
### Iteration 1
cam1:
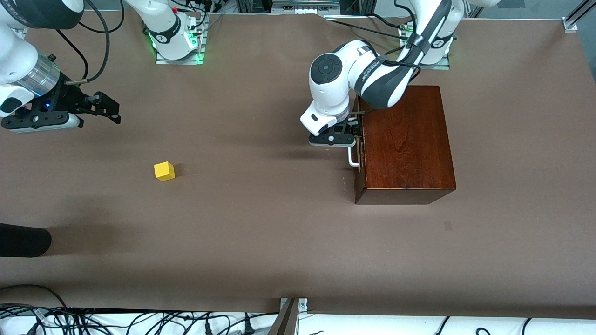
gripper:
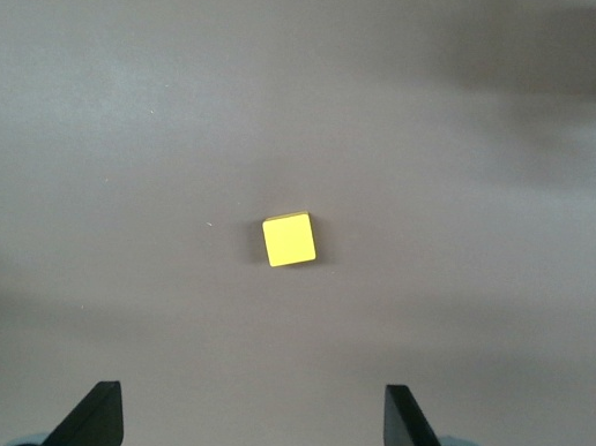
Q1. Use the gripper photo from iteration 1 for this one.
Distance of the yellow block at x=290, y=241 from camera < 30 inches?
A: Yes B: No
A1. A: Yes


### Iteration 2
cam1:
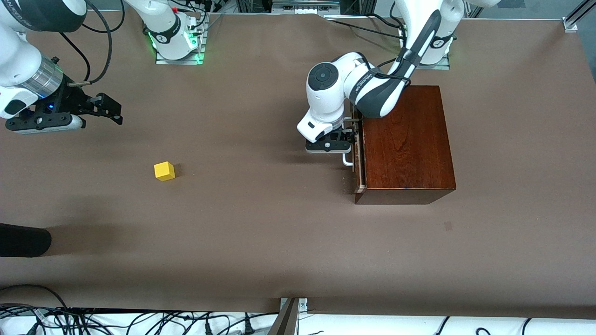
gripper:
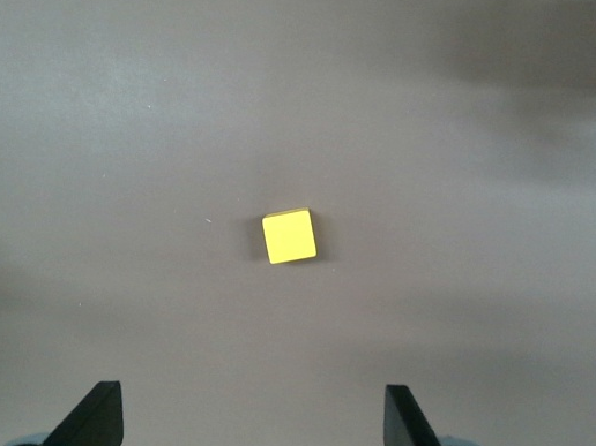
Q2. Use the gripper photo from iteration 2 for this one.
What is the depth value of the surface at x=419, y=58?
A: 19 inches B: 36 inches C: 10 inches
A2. A: 19 inches

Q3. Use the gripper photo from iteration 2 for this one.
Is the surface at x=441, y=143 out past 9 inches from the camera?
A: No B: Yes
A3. B: Yes

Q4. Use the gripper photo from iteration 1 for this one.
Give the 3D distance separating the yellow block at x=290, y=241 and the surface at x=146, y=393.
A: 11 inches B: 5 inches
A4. A: 11 inches

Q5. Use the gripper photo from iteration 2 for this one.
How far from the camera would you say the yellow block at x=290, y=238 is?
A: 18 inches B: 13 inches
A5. A: 18 inches

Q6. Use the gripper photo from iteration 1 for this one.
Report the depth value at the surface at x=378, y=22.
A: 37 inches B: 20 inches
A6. B: 20 inches

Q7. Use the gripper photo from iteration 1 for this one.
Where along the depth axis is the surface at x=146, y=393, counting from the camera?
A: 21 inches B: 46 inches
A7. A: 21 inches

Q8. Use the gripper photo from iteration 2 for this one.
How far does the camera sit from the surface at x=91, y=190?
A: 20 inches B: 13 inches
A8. A: 20 inches

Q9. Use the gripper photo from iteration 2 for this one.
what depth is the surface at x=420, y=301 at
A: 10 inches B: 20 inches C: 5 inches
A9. B: 20 inches

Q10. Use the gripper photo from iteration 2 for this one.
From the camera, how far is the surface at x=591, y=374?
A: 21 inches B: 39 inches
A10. A: 21 inches

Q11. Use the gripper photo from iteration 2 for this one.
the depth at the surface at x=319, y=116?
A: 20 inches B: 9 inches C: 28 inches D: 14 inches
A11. A: 20 inches

